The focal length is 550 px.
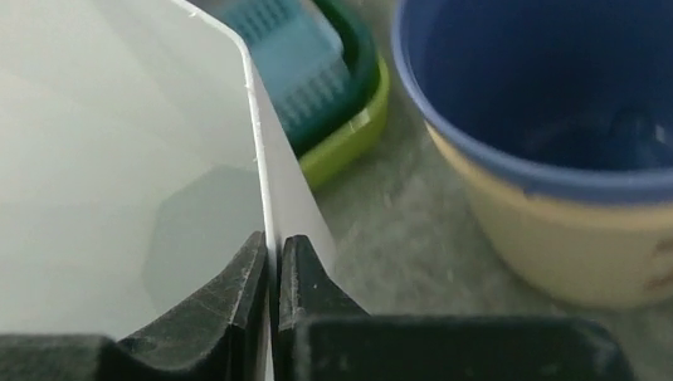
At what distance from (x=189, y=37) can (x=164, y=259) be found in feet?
0.627

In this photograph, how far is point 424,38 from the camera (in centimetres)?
36.9

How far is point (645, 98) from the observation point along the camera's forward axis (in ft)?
1.646

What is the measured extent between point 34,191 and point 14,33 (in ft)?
0.304

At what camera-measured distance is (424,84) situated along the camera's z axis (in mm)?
358

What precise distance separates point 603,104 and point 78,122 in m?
0.474

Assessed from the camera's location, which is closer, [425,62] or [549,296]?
[425,62]

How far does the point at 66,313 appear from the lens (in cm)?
29.8

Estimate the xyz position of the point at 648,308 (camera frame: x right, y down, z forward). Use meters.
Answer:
(0.266, 0.101, 0.485)

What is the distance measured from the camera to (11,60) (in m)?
0.215

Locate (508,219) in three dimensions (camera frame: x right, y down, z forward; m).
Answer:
(0.113, 0.019, 0.369)

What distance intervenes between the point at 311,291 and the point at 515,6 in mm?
398

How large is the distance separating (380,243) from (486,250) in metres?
0.111

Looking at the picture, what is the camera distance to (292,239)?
13.2 cm

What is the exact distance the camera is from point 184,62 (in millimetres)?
204

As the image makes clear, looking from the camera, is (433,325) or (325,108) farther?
(325,108)

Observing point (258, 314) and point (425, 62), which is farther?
point (425, 62)

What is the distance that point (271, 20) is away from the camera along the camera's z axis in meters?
0.719

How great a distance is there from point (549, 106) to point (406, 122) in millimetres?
169

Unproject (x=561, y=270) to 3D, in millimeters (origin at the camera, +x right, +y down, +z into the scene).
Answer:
(167, 60, 418)

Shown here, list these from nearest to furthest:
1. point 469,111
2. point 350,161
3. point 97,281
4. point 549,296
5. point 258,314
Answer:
point 258,314 → point 97,281 → point 469,111 → point 549,296 → point 350,161

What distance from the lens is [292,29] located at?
671mm

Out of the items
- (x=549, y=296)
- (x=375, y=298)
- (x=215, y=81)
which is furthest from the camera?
(x=375, y=298)
